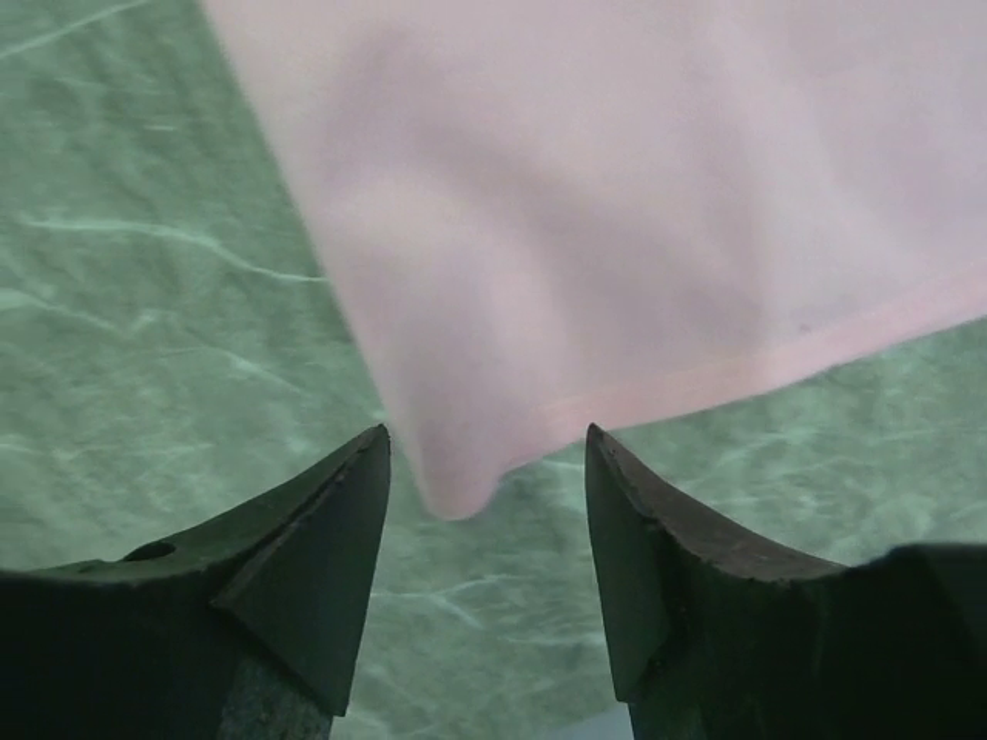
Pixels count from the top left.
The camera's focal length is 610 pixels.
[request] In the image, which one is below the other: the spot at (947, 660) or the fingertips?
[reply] In the image, the spot at (947, 660) is below the fingertips.
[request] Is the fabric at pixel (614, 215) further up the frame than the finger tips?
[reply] Yes.
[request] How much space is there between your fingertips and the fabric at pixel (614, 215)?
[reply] Distance is 78 millimeters.
